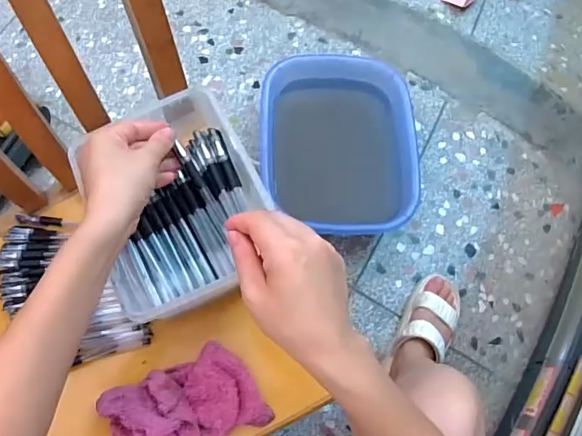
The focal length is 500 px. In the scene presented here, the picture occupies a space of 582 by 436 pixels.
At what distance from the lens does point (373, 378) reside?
340 mm

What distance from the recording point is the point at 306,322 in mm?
335

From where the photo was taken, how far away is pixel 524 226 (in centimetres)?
98.0

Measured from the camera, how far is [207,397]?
1.501ft

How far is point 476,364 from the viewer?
0.89 meters

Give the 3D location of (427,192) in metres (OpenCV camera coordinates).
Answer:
(0.278, -0.051, 0.989)

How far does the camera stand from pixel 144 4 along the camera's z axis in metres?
0.42

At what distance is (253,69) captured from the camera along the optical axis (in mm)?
1045

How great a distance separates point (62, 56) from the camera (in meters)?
0.39

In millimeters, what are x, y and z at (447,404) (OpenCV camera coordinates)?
(152, 169, 429)

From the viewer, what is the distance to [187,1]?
109.9 centimetres
